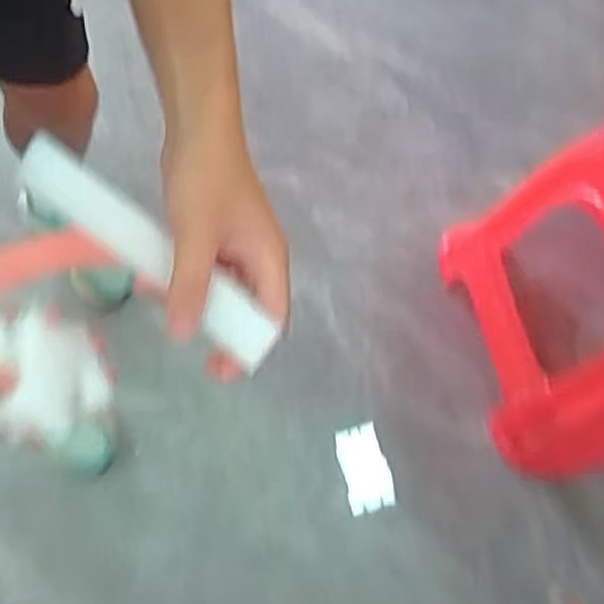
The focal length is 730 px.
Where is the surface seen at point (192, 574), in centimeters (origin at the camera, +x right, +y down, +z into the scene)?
(-16.1, 38.0, 105.6)

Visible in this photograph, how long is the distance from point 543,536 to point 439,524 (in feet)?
0.46

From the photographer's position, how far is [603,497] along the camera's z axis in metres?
1.16

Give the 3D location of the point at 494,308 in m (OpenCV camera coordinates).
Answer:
(0.261, 0.003, 1.099)

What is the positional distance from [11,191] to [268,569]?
0.73 metres

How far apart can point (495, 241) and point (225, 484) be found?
0.53 m

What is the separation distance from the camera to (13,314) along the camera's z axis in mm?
385

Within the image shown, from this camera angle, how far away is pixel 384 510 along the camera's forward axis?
3.644 feet

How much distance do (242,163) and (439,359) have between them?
2.787ft

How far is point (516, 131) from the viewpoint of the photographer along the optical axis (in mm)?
1366

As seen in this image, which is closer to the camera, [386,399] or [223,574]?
[223,574]

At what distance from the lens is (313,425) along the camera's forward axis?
3.732 feet

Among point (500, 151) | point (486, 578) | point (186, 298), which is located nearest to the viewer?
point (186, 298)

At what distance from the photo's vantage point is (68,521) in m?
1.05

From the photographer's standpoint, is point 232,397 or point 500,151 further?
point 500,151

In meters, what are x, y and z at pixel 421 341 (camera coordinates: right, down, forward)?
(0.177, 0.056, 1.204)

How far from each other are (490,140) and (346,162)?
27.0cm

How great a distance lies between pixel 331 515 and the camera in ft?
3.62

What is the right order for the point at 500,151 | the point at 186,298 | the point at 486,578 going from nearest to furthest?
the point at 186,298 < the point at 486,578 < the point at 500,151

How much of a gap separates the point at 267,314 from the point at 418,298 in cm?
86.5

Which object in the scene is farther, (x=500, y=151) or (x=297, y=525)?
(x=500, y=151)

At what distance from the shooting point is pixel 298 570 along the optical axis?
1.07 metres

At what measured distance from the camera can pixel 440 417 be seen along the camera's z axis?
1.17 m
